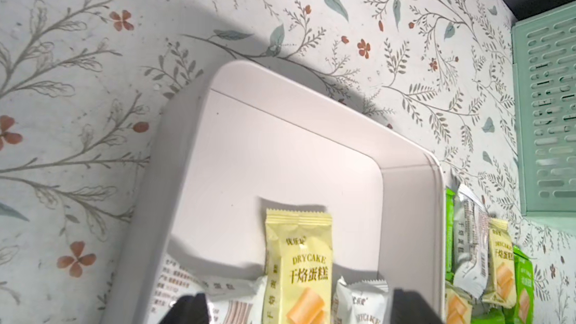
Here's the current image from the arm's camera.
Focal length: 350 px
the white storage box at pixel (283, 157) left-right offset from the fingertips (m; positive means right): -0.007
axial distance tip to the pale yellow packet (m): 0.079
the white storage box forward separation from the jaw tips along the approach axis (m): 0.135
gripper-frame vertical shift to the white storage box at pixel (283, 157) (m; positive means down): 0.044
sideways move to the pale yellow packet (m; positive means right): 0.003
